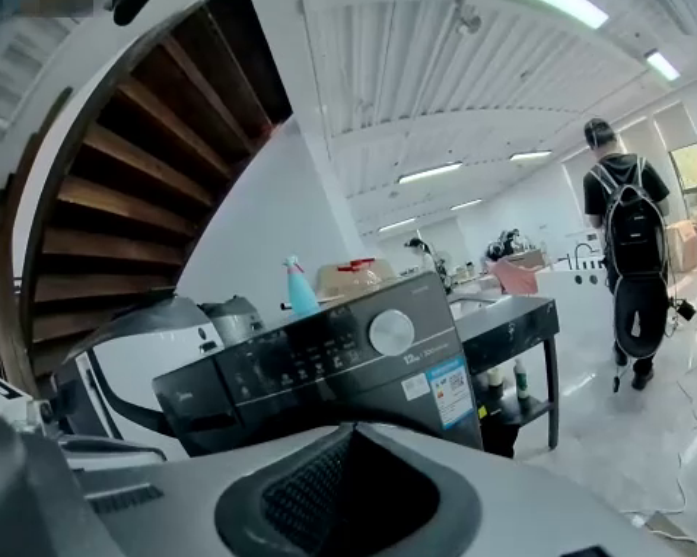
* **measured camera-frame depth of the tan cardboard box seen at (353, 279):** 112.4 cm
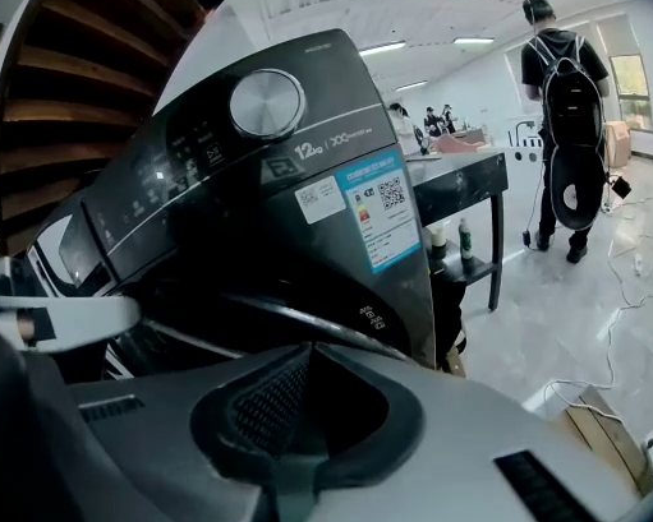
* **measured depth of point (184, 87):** 11.4 cm
